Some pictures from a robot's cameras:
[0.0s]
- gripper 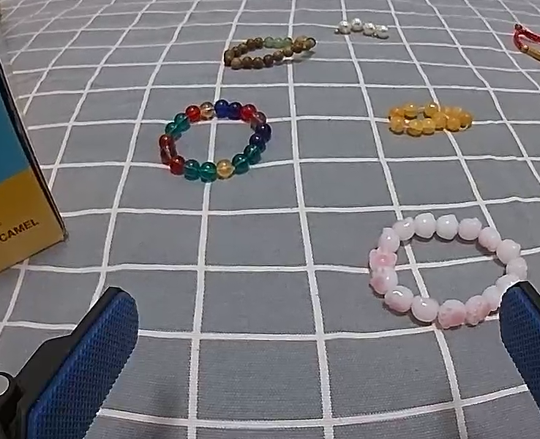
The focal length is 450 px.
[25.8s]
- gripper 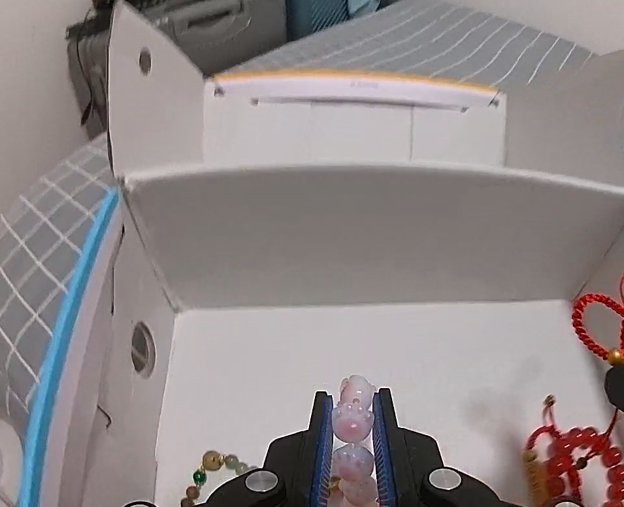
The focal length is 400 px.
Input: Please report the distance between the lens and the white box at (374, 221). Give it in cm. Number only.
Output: 23.3
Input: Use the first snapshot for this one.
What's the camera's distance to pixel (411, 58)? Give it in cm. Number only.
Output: 33.3
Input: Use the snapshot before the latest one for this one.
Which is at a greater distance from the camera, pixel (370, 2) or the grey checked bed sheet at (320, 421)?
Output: pixel (370, 2)
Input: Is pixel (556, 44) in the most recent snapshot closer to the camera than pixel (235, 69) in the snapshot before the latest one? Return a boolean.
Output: false
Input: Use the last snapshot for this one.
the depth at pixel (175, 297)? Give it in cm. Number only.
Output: 27.6
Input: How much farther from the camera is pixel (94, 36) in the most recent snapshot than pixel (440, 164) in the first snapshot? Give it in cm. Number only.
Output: 34.5
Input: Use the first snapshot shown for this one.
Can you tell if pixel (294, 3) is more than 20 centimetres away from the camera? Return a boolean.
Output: true
